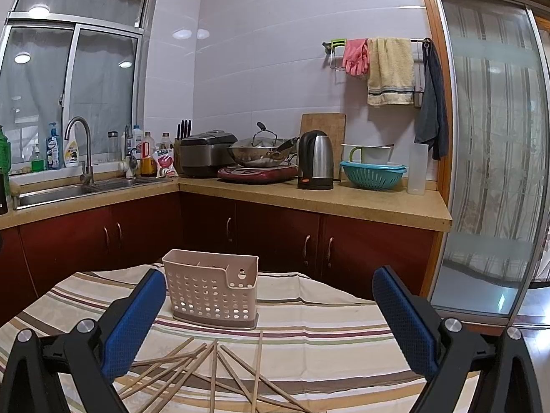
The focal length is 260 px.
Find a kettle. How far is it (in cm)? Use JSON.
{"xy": [314, 147], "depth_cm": 95.2}
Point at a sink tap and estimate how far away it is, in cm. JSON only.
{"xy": [87, 171], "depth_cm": 114.0}
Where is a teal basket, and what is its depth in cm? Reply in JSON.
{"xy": [370, 177], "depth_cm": 98.1}
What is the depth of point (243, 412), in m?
0.276
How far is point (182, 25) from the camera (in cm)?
161.1
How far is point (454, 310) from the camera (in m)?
1.232
